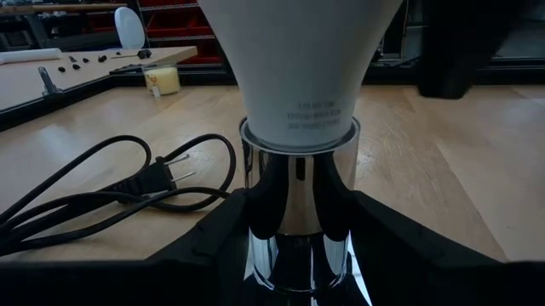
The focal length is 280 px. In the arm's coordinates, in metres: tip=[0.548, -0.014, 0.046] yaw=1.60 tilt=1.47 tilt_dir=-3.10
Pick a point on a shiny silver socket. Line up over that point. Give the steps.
Shiny silver socket: pixel (298, 200)
Where the gripper would land: (300, 283)
Gap right in the image ≈ -0.002 m
Gap up in the image ≈ -0.019 m (measured in the arm's xy plane; from this camera angle, the point appears above the landing spot)
Image right, in the arm's axes = (cos(yaw), sin(yaw)) = (cos(1.60), sin(1.60)) = (-0.029, 1.000)
Image up, in the arm's axes = (-sin(yaw), cos(yaw)) = (-1.000, -0.029)
Move = gap right × image right + gap up × image up = -0.002 × (-0.029, 1.000) + (-0.019) × (-1.000, -0.029) = (0.019, -0.001) m
Goal = tip + move = (0.548, -0.014) + (0.019, -0.001) = (0.567, -0.015) m
Distance to move = √(0.019² + (-0.001)²) = 0.019 m
Lined up already (within 0.02 m)? 0.019 < 0.02, so yes
